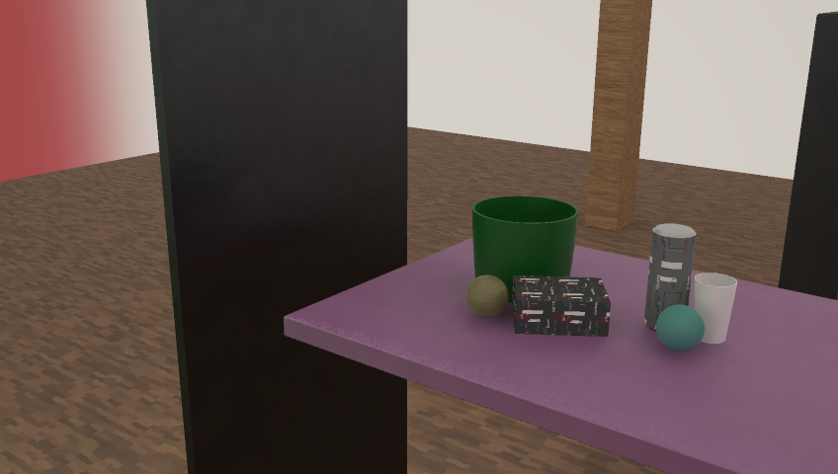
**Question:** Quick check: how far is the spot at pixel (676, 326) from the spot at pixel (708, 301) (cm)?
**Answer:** approximately 6.5cm

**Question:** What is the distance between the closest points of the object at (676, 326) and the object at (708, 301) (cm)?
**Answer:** approximately 1.2cm

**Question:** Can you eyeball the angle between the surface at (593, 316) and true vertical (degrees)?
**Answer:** approximately 0 degrees

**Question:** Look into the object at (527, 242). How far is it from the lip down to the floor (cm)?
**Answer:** approximately 11.7cm

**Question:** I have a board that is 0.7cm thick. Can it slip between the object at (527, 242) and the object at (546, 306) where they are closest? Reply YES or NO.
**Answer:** YES

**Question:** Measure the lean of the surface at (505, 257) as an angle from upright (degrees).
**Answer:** approximately 4 degrees

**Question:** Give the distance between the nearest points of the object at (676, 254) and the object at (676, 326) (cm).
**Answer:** approximately 1.5cm

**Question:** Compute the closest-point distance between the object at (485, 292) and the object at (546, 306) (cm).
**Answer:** approximately 0.7cm

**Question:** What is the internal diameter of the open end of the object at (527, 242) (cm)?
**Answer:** approximately 14.4cm

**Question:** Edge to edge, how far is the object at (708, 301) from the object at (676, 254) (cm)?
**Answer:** approximately 0.5cm

